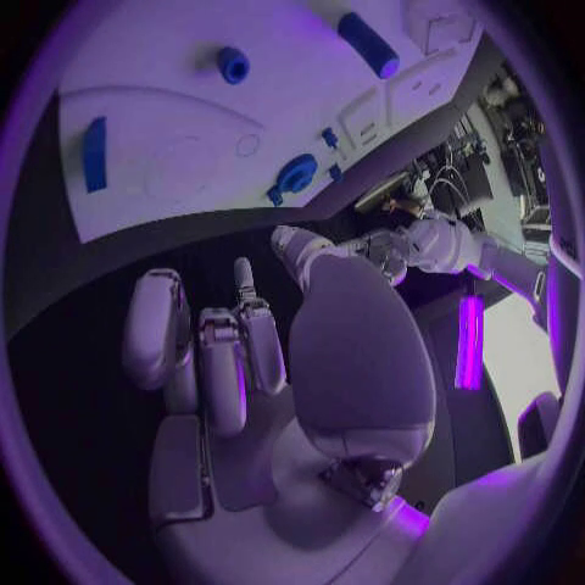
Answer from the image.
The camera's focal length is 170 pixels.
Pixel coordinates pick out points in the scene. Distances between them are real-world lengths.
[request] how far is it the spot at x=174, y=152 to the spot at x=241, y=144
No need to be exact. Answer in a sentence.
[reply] A string stretched from the spot at x=174, y=152 to the spot at x=241, y=144 would measure 58mm.
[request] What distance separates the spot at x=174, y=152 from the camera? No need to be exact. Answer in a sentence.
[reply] In camera coordinates, the spot at x=174, y=152 has a depth of 86mm.
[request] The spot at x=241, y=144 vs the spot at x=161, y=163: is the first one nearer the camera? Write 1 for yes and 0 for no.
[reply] 0
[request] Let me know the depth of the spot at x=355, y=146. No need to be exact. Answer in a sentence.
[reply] The distance from the camera to the spot at x=355, y=146 is 206mm.
